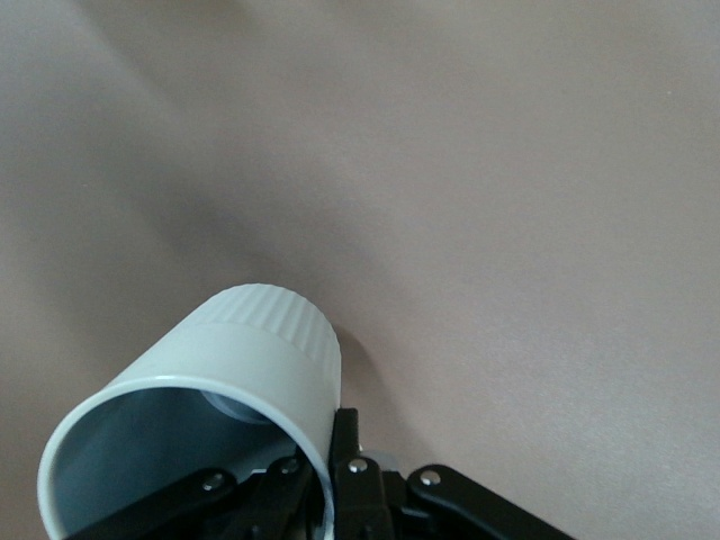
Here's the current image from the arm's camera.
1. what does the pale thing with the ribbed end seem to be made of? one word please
plastic
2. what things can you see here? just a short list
white cup, black gripper, plain greyish surface
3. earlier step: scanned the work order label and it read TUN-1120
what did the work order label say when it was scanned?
the work order label read TUN-1120.
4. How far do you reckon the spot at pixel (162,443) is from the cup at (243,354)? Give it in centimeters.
7.5 centimeters.
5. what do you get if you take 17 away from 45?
it's 28
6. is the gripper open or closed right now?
closed on the cup's wall
